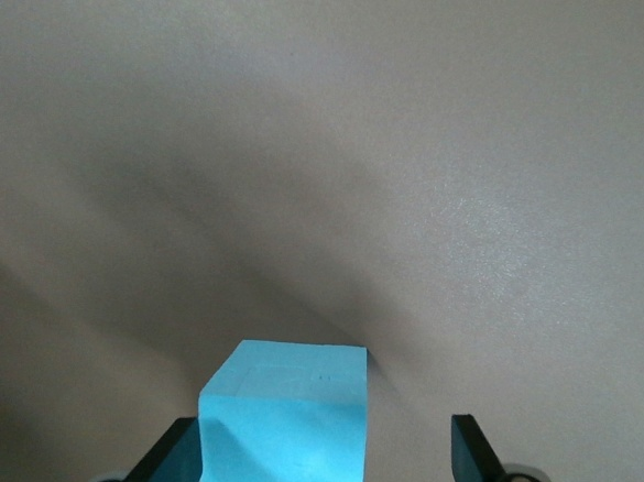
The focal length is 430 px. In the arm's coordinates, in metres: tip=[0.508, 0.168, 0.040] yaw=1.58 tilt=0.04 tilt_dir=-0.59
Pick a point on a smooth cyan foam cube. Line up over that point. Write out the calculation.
Smooth cyan foam cube: pixel (284, 441)
Where the gripper would land: (326, 420)
Offset right in the picture ≈ -0.014 m
Offset up in the picture ≈ -0.001 m
Picture right, in the arm's axes = (cos(yaw), sin(yaw)) = (cos(1.58), sin(1.58)) = (-0.009, 1.000)
Picture up, in the arm's axes = (-sin(yaw), cos(yaw)) = (-1.000, -0.009)
Move = offset right × picture right + offset up × picture up = -0.014 × (-0.009, 1.000) + (-0.001) × (-1.000, -0.009) = (0.001, -0.014) m
Target = tip + move = (0.508, 0.168) + (0.001, -0.014) = (0.509, 0.154) m
Distance to move = √(0.001² + (-0.014)²) = 0.014 m
Lined up before moving (within 0.02 m)? 0.014 < 0.02, so yes
